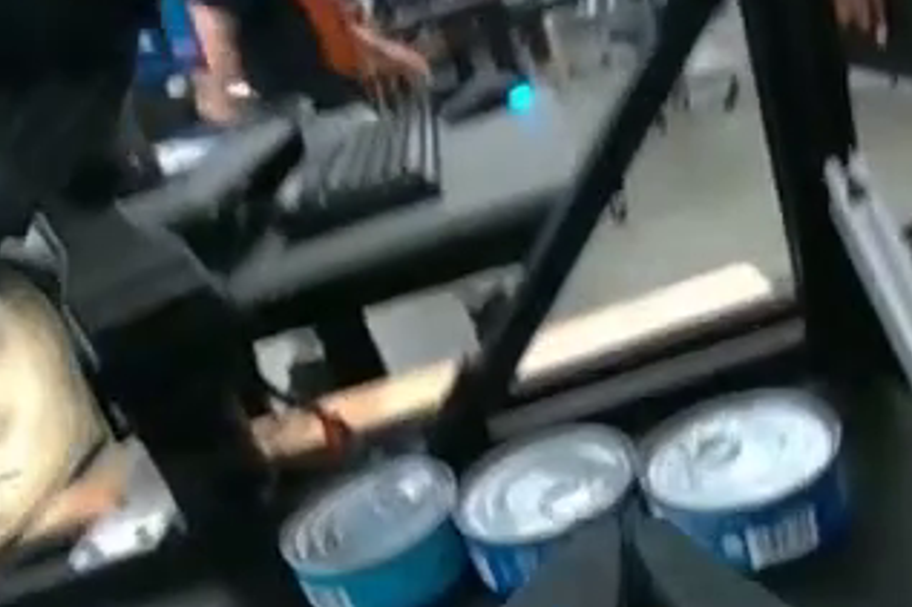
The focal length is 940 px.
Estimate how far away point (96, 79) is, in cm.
19.0
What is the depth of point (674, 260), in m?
2.962
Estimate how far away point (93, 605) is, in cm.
50.3
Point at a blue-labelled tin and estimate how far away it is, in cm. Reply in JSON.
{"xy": [743, 470], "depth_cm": 37.9}
